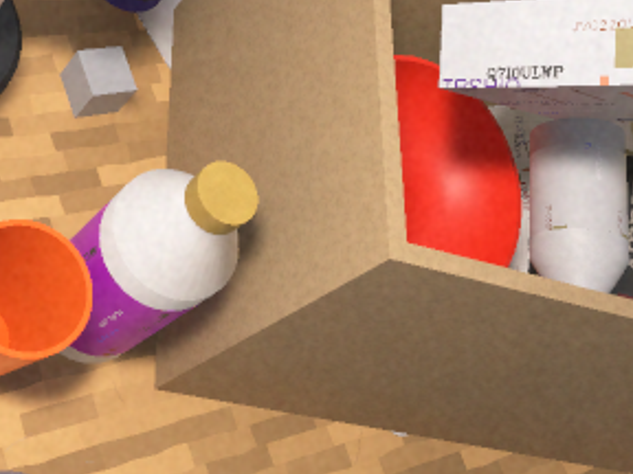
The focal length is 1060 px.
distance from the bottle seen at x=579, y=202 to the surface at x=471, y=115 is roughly 9.2 cm
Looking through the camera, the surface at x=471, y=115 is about 65.5 cm away.
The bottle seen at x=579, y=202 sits 59.8 cm from the camera.
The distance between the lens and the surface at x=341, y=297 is 46.5 cm.
